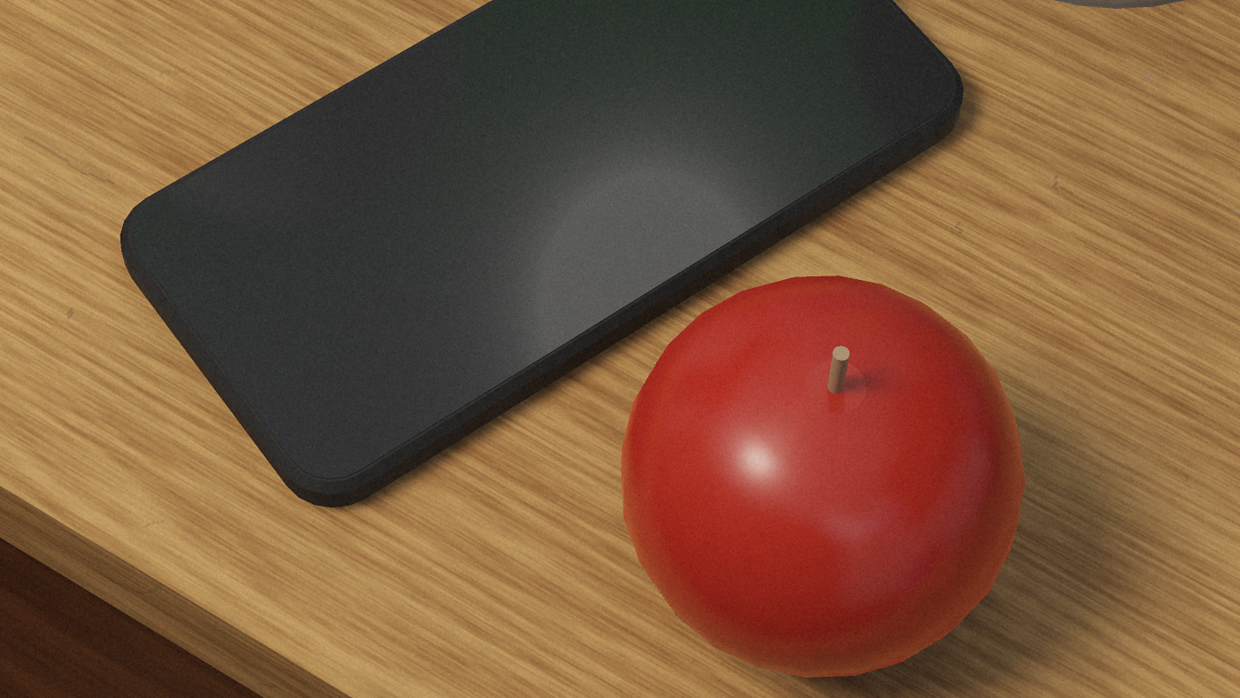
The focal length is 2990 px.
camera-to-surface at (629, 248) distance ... 52.1 cm.
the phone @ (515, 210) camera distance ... 52.5 cm.
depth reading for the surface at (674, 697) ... 48.9 cm.
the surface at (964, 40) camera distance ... 55.4 cm.
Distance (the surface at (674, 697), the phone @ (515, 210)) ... 9.3 cm.
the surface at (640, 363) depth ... 51.9 cm.
